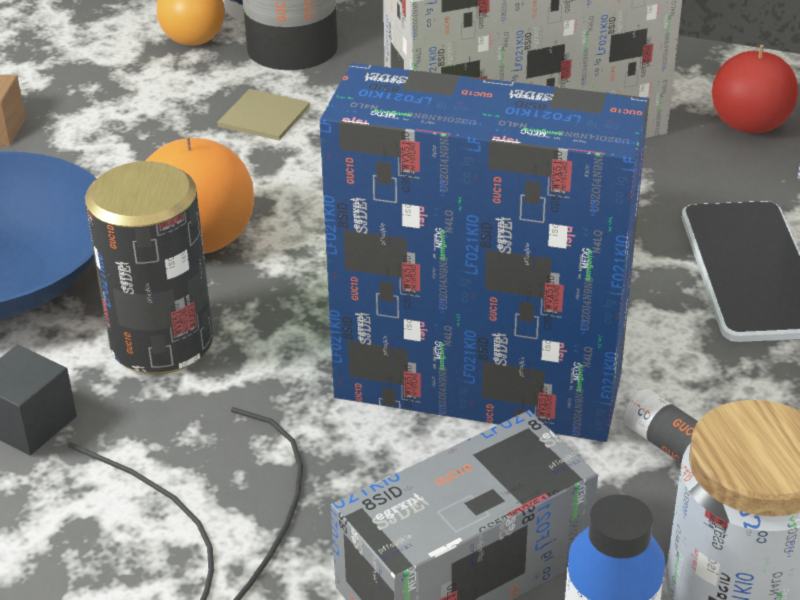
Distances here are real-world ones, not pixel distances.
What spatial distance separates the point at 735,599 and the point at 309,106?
0.59 m

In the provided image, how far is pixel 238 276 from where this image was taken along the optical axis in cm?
105.3

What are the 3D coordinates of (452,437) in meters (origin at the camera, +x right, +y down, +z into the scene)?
(0.031, 0.082, 0.927)

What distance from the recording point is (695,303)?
3.359ft

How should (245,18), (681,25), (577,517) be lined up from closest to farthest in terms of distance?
(577,517)
(245,18)
(681,25)

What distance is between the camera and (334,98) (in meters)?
0.84

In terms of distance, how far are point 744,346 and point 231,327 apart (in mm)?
331

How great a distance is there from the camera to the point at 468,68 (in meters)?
1.09

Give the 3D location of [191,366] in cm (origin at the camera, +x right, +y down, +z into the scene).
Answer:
(-13.2, 4.2, 98.0)

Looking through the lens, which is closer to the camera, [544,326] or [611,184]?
[611,184]

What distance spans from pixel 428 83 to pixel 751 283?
0.973ft

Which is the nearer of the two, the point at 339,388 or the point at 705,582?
the point at 705,582

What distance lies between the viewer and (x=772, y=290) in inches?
40.17

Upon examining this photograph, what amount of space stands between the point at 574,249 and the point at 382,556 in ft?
0.66

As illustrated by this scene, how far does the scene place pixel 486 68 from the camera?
3.583 feet

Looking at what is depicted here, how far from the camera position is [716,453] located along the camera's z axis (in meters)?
0.76

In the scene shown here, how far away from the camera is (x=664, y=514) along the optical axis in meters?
0.88
